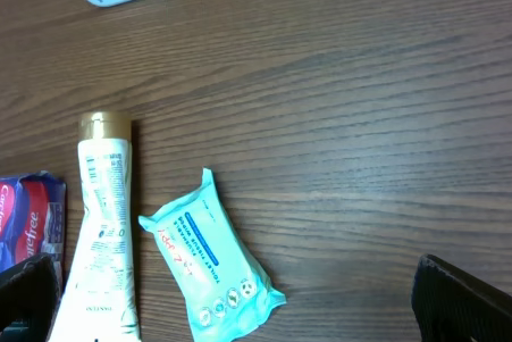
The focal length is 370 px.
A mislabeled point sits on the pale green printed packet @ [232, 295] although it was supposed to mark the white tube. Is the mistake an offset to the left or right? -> right
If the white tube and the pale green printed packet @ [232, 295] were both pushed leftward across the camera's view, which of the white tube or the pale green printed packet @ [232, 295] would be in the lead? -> the white tube
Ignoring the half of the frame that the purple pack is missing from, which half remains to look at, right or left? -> left
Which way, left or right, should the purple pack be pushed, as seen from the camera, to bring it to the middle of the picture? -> right
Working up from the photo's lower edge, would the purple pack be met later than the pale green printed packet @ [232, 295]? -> yes
